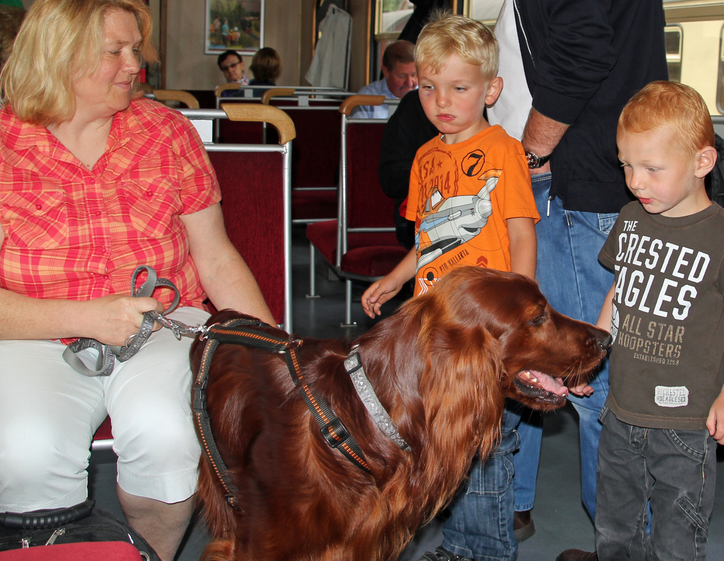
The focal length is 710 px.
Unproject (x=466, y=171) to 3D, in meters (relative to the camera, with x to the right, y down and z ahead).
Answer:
(0.26, -0.27, 1.77)

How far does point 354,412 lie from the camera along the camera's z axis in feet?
4.32

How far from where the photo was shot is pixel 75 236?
1.68 meters

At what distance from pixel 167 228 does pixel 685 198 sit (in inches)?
48.2

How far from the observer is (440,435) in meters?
1.28

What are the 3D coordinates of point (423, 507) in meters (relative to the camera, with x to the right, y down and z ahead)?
(0.12, 0.44, 1.37)

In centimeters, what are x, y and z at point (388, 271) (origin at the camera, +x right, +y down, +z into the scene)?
(14, -5, 371)

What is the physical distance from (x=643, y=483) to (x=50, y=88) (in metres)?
1.66

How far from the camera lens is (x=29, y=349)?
1.60 meters

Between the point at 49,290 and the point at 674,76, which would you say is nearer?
the point at 49,290

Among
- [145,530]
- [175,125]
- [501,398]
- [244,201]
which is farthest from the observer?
[244,201]

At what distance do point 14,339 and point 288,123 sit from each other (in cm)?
114

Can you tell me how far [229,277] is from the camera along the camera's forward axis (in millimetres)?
1953

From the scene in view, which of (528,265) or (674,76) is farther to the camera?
(674,76)

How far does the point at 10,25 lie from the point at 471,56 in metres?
2.69

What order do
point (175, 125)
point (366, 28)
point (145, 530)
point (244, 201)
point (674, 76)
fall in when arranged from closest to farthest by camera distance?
point (145, 530) < point (175, 125) < point (244, 201) < point (674, 76) < point (366, 28)

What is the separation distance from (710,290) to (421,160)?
830 millimetres

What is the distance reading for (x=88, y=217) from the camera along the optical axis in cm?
171

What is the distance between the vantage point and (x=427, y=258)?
6.03 ft

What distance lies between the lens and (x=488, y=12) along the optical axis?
26.1 ft

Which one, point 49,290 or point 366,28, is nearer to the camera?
point 49,290

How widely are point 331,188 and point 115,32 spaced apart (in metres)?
4.26

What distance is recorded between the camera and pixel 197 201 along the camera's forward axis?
6.26ft
